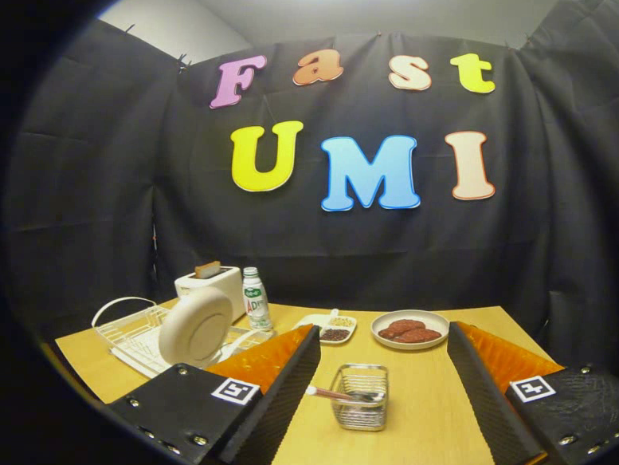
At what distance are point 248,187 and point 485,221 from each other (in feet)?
1.49

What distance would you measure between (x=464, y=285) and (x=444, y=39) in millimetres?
624

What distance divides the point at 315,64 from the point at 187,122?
0.34 m

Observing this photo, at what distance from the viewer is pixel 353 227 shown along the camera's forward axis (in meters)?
0.45

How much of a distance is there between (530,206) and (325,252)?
1.326 ft

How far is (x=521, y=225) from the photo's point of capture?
0.37m

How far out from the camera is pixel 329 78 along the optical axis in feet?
1.46

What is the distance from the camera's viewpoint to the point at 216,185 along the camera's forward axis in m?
0.52

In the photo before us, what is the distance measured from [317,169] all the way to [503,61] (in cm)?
51.4

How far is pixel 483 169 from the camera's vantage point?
1.245 ft

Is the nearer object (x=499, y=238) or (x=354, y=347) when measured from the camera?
(x=354, y=347)

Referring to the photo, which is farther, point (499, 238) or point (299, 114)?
point (299, 114)

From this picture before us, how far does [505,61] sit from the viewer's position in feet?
1.10

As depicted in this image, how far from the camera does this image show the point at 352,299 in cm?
46.2

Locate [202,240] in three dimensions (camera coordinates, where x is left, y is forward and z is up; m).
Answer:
(0.237, 0.540, -0.021)

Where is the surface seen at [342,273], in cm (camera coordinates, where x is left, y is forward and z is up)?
(-5.8, 46.1, -8.5)

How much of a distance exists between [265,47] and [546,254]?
2.726ft

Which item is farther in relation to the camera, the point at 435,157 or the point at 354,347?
the point at 435,157

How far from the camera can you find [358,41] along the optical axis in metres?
0.43

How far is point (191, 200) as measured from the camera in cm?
54.1

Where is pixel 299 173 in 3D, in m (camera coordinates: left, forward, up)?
(0.021, 0.473, 0.123)
